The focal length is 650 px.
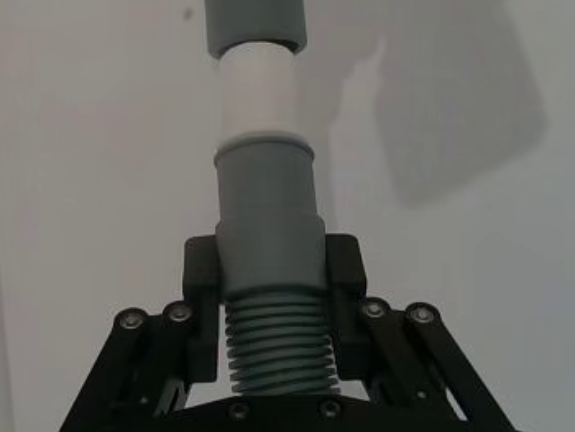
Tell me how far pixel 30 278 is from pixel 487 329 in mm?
200

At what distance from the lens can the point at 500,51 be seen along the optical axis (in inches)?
8.82

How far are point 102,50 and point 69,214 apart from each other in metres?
0.08

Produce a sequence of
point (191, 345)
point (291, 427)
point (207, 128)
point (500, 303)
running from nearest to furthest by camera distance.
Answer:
point (291, 427), point (191, 345), point (500, 303), point (207, 128)

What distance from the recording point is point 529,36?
0.22 m

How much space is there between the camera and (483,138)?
0.22 m

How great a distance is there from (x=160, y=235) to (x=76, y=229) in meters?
0.05

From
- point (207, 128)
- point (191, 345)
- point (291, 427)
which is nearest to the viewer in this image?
point (291, 427)

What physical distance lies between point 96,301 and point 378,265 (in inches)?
4.90

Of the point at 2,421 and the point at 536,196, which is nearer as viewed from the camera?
the point at 536,196

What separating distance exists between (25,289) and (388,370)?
0.706ft

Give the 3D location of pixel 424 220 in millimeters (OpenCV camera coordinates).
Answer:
(46, 1, 222)

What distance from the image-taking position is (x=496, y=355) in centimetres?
20.4

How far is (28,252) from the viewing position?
296 mm

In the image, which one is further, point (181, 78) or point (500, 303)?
point (181, 78)

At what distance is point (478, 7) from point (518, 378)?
0.13m

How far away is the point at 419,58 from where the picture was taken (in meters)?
0.23

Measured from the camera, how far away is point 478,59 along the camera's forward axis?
227mm

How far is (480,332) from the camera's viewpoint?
0.681 ft

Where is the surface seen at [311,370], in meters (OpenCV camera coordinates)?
(0.005, 0.033, 0.141)

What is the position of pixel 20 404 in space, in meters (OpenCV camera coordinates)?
(-0.117, 0.083, 0.280)

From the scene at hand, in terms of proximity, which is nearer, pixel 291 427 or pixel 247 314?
pixel 291 427

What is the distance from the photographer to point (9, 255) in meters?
0.30
